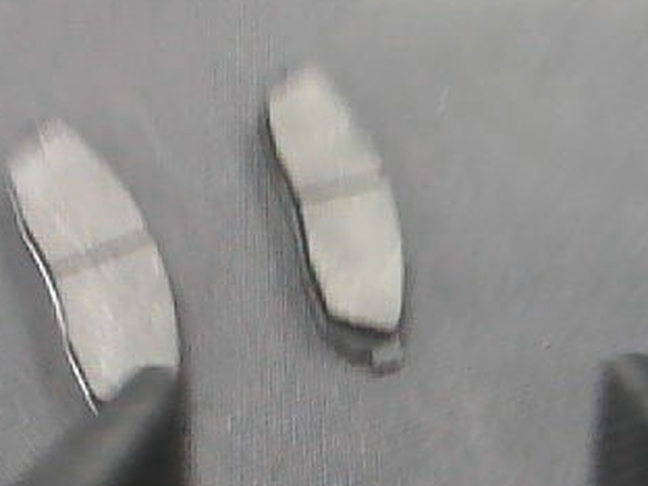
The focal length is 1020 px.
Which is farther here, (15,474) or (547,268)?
(547,268)

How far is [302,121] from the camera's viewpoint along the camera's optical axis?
367mm

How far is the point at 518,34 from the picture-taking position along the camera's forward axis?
41.6 centimetres

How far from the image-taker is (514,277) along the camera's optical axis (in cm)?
36.4

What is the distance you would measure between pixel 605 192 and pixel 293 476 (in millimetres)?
161

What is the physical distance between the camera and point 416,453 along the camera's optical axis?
0.332 m

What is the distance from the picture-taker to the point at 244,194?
1.194ft

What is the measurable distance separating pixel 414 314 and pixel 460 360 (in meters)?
0.022

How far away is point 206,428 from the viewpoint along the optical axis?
326 millimetres

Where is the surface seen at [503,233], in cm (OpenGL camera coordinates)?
(6.6, 0.3, -37.2)

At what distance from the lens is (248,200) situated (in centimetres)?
36.3

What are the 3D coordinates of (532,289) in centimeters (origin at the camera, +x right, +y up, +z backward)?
(7.5, -1.7, -36.3)

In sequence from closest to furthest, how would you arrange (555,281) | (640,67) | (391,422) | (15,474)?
(15,474), (391,422), (555,281), (640,67)

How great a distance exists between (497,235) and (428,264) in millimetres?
30

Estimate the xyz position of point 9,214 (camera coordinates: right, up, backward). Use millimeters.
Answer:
(-103, 10, -347)

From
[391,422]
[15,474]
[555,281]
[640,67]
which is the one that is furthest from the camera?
[640,67]

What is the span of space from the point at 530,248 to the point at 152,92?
150mm

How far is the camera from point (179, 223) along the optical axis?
1.165 feet

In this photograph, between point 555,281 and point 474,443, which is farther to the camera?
point 555,281

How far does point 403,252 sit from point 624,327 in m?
0.083

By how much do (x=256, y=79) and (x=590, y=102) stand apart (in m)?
0.134

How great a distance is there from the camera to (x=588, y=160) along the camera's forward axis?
1.284ft

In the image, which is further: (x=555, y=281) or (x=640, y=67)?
(x=640, y=67)
